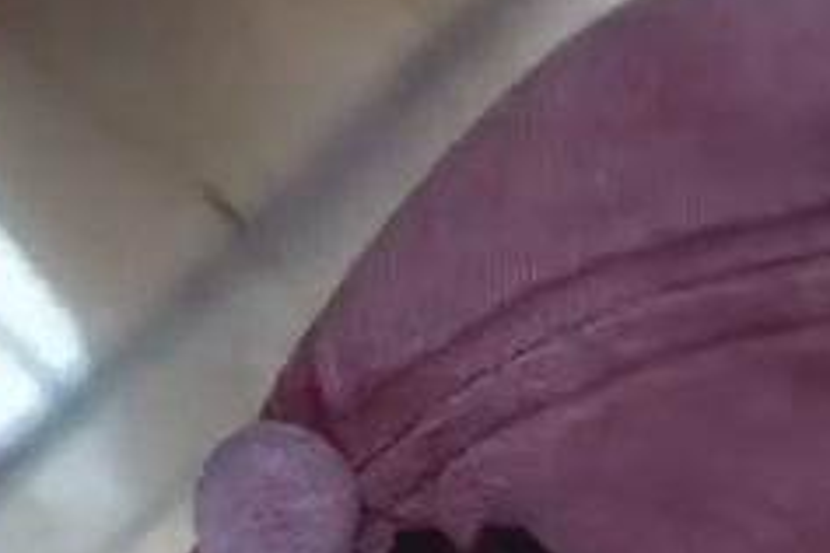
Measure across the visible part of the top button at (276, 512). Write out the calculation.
Real span: about 1.6 cm
Endpoints: (194, 512), (358, 512)
Apparent span = 358 - 194 = 164 px
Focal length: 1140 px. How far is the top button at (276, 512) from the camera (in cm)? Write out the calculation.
Depth = focal length * real span / apparent span = 1140 * 1.6 / 164 = 11.1 cm
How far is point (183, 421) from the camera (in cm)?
17.0
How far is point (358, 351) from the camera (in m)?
0.114
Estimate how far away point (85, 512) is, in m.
0.171
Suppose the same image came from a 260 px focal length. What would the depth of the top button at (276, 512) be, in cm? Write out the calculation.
Depth = focal length * real span / apparent span = 260 * 1.6 / 164 = 2.5 cm
